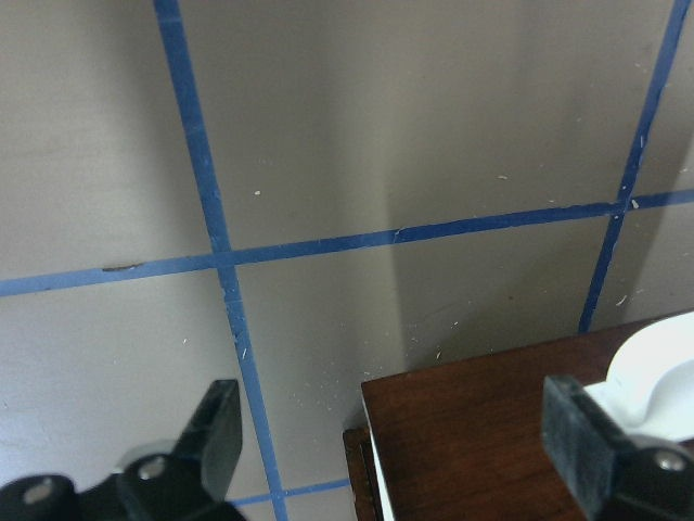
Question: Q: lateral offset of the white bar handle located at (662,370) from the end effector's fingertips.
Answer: 11.1 centimeters to the right

